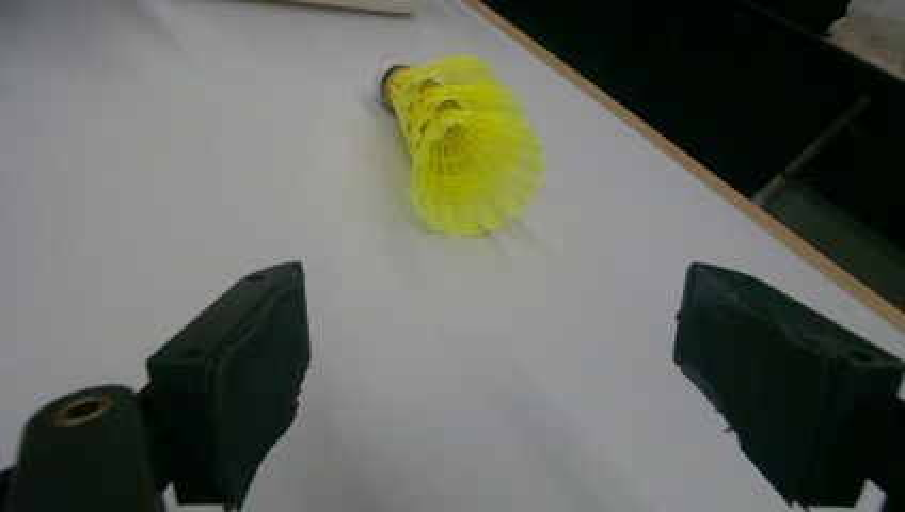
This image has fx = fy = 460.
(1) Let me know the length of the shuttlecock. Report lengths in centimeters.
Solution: 9.3 cm
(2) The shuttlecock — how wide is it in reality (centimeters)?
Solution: 5.6 cm
